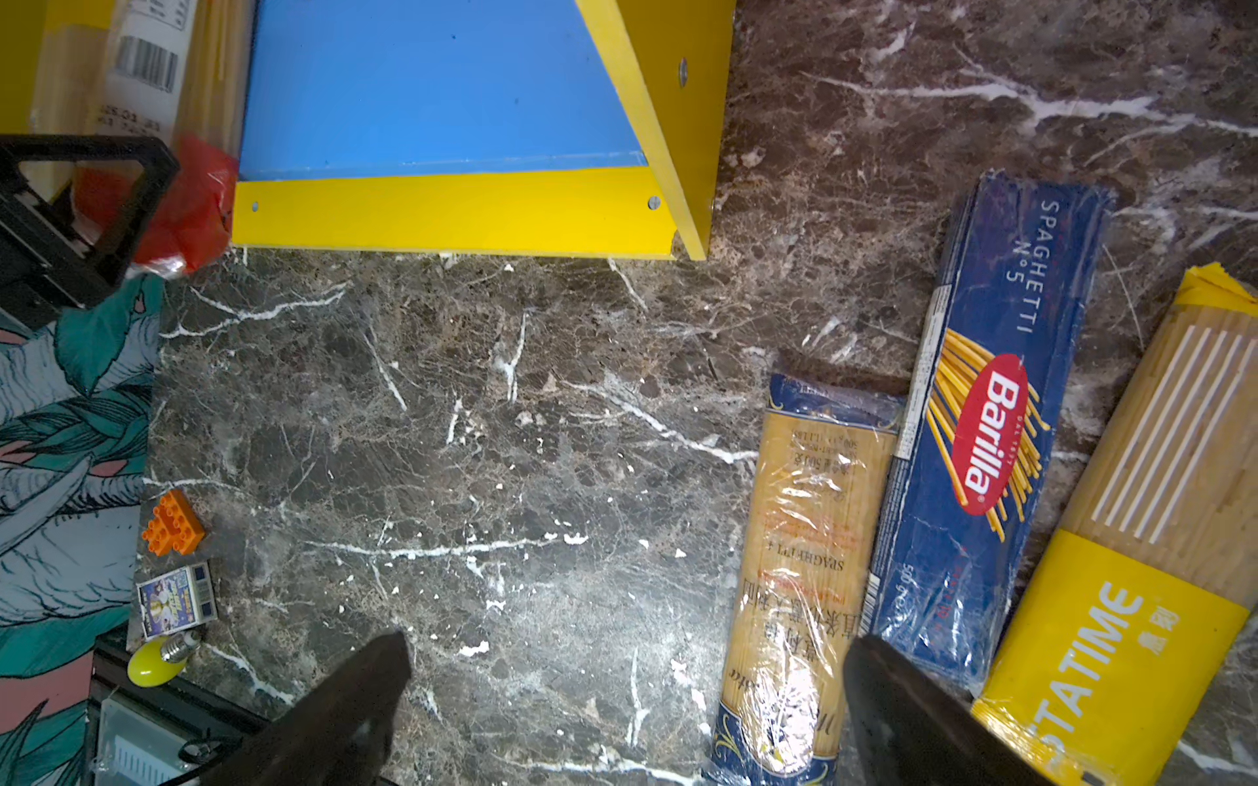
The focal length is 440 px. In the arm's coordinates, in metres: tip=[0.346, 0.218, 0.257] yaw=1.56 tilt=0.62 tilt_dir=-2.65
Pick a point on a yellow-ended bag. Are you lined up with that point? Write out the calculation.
Yellow-ended bag: at (1144, 519)
Going straight down, the gripper lands at: (727, 501)
Error right in the picture ≈ 0.219 m
Error up in the picture ≈ 0.001 m
Picture right, in the arm's axes = (cos(yaw), sin(yaw)) = (cos(1.56), sin(1.56)) = (0.011, 1.000)
Picture up, in the arm's axes = (-sin(yaw), cos(yaw)) = (-1.000, 0.011)
Move = error right · picture right + error up · picture up = 0.219 · (0.011, 1.000) + 0.001 · (-1.000, 0.011) = (0.001, 0.219) m
New position = tip + move = (0.346, 0.218) + (0.001, 0.219) = (0.347, 0.437) m
Length of the move = √(0.001² + 0.219²) = 0.219 m
Lined up (within 0.02 m)? 0.219 ≥ 0.02, so no
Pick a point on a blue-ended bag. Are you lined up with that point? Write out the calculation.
Blue-ended bag: at (804, 545)
Going straight down, the gripper lands at: (727, 501)
Error right in the picture ≈ 0.049 m
Error up in the picture ≈ -0.020 m
Picture right, in the arm's axes = (cos(yaw), sin(yaw)) = (cos(1.56), sin(1.56)) = (0.011, 1.000)
Picture up, in the arm's axes = (-sin(yaw), cos(yaw)) = (-1.000, 0.011)
Move = error right · picture right + error up · picture up = 0.049 · (0.011, 1.000) + (-0.020) · (-1.000, 0.011) = (0.021, 0.049) m
New position = tip + move = (0.346, 0.218) + (0.021, 0.049) = (0.367, 0.267) m
Length of the move = √(0.021² + 0.049²) = 0.053 m
Lined up (within 0.02 m)? 0.053 ≥ 0.02, so no
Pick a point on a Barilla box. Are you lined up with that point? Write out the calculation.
Barilla box: at (981, 437)
Going straight down, the gripper lands at: (727, 501)
Error right in the picture ≈ 0.141 m
Error up in the picture ≈ 0.043 m
Picture right, in the arm's axes = (cos(yaw), sin(yaw)) = (cos(1.56), sin(1.56)) = (0.011, 1.000)
Picture up, in the arm's axes = (-sin(yaw), cos(yaw)) = (-1.000, 0.011)
Move = error right · picture right + error up · picture up = 0.141 · (0.011, 1.000) + 0.043 · (-1.000, 0.011) = (-0.041, 0.141) m
New position = tip + move = (0.346, 0.218) + (-0.041, 0.141) = (0.305, 0.359) m
Length of the move = √((-0.041)² + 0.141²) = 0.147 m
Lined up (within 0.02 m)? 0.147 ≥ 0.02, so no
